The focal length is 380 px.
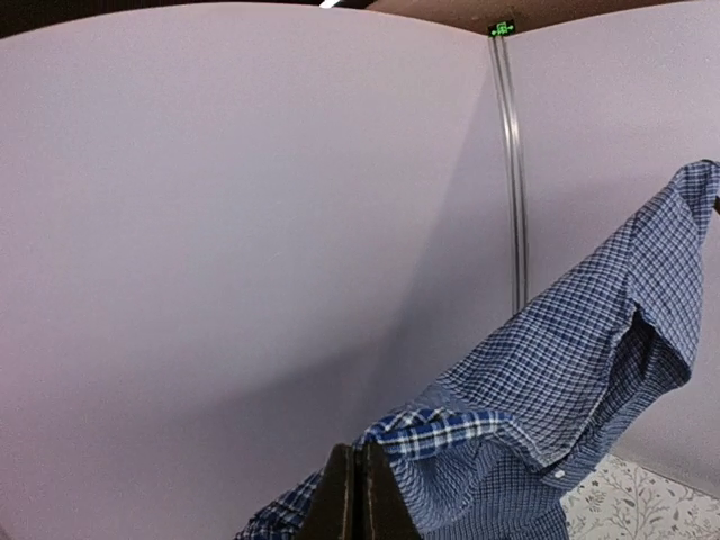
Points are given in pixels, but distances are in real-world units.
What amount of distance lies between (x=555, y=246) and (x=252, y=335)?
2.173ft

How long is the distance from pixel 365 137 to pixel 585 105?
45.9 centimetres

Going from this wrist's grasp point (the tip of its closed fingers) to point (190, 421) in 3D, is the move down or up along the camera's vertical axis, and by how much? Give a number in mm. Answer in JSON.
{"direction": "down", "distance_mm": 182}

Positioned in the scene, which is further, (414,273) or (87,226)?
(414,273)

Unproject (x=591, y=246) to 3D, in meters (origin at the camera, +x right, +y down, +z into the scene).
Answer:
(0.494, -0.038, 0.706)

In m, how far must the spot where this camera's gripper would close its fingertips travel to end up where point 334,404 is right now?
0.58

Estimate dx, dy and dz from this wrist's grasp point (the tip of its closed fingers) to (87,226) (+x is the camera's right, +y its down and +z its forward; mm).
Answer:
(-338, -100, 305)

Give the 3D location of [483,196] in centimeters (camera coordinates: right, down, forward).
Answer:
(26.8, -14.5, 77.5)

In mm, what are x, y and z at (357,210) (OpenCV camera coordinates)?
(1, -86, 612)

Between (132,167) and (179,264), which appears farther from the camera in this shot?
(179,264)

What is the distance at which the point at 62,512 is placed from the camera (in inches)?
15.39

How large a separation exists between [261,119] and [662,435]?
1.00m

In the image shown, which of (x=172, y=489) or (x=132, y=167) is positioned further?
(x=172, y=489)

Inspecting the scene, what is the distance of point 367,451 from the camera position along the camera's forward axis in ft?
0.28

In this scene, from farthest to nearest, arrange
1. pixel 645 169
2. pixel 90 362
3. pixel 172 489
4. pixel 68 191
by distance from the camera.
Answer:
pixel 645 169 > pixel 172 489 > pixel 90 362 > pixel 68 191

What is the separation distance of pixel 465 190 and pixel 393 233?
0.20m

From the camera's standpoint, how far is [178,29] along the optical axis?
41.3 cm

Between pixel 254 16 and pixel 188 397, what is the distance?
0.56m

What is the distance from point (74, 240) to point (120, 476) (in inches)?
14.08

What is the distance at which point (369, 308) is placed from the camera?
2.137ft

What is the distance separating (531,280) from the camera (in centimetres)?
86.3

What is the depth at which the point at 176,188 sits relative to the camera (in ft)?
1.50

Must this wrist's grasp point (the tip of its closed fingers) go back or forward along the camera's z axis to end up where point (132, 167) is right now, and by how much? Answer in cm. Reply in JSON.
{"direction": "forward", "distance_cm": 32.6}

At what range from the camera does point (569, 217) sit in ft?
2.41

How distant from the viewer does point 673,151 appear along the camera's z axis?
1.654ft

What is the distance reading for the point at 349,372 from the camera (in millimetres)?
648

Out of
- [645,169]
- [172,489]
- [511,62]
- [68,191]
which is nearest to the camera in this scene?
[68,191]
